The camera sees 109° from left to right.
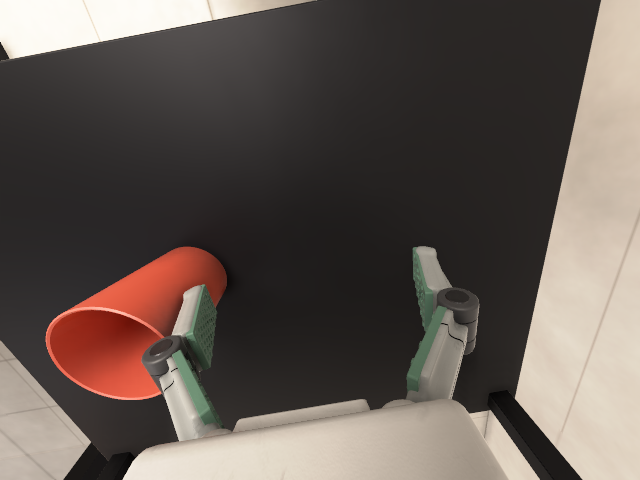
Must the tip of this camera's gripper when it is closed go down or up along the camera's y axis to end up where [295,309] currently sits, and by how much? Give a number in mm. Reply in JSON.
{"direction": "down", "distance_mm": 43}

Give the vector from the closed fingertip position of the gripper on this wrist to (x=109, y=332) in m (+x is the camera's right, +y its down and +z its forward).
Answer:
(-0.139, 0.036, 0.002)

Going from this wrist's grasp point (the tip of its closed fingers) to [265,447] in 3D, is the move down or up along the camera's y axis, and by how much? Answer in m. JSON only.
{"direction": "down", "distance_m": 0.016}

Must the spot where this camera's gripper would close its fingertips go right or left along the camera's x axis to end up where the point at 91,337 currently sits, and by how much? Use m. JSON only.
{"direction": "left", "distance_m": 0.141}

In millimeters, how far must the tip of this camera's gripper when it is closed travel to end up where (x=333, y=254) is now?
61

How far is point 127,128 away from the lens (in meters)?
0.167

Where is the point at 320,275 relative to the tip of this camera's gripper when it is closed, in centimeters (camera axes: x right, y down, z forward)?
(0.6, 0.6, 6.4)

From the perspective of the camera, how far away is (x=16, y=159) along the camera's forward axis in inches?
6.73

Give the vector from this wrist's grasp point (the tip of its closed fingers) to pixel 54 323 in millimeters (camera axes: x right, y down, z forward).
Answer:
(-132, 15, -37)

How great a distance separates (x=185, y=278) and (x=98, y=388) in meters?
0.078

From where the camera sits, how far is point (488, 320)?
9.85 inches

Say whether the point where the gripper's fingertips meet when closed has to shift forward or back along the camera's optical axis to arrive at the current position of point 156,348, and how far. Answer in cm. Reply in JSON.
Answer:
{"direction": "back", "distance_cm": 5.5}

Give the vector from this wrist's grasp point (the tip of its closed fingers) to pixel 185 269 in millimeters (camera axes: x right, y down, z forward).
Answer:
(-92, -6, 11)

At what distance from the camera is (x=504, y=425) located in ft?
0.901

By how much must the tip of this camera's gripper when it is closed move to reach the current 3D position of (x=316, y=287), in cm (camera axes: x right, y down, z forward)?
(0.2, 1.9, 6.8)

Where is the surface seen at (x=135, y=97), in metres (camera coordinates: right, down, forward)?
(-0.130, -0.100, 0.161)

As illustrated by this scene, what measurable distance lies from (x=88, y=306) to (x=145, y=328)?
0.075 m

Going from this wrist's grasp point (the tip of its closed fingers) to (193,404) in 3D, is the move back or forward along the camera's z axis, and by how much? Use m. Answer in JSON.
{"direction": "back", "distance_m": 0.081}

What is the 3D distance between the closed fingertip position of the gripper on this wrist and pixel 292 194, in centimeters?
7.6
